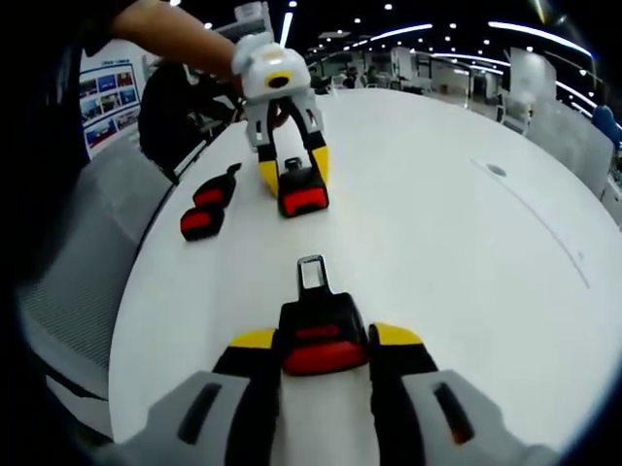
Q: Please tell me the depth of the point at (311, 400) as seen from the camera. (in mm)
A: 95 mm.
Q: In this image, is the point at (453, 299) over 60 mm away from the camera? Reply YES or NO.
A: YES.
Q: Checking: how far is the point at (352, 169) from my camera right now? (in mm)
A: 279 mm.
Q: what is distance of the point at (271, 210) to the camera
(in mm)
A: 235 mm.
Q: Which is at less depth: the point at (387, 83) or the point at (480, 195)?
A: The point at (480, 195).
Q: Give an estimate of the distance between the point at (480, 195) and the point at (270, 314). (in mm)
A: 280 mm.
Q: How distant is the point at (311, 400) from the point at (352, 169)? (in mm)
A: 274 mm.
